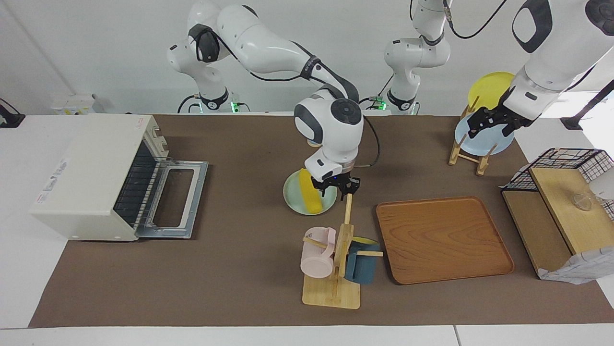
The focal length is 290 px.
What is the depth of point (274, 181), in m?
1.047
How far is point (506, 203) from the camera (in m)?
1.009
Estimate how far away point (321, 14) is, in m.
1.516
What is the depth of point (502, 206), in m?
1.005
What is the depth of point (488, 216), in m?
0.978
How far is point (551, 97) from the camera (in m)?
0.566
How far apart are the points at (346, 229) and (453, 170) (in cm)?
69.3
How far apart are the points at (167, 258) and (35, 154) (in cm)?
70.8
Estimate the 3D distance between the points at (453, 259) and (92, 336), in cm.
101.6
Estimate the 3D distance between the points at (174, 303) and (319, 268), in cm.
43.1
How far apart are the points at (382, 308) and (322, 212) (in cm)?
33.0
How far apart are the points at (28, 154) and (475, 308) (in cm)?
158.2
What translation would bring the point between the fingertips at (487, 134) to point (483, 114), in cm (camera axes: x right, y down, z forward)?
-6.5, -3.5, -9.4
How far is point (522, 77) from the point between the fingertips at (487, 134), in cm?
21.2
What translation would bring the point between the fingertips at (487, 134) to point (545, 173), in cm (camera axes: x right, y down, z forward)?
25.4, 10.0, 12.7
